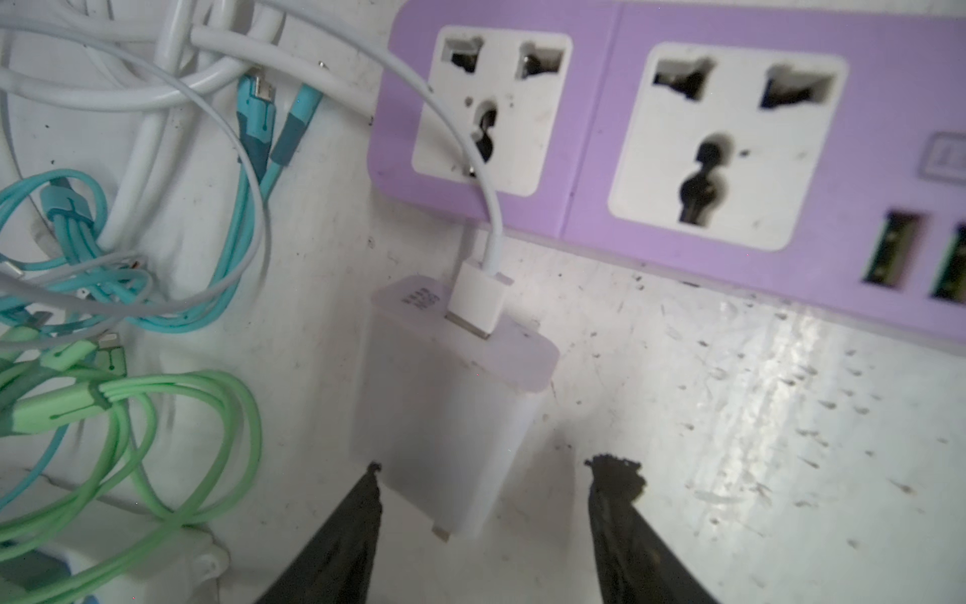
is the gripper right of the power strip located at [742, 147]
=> No.
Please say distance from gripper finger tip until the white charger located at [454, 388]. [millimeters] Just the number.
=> 33
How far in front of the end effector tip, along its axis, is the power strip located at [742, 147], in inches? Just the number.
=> 0.4
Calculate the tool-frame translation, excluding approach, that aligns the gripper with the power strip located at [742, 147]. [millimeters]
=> right 52, then up 82
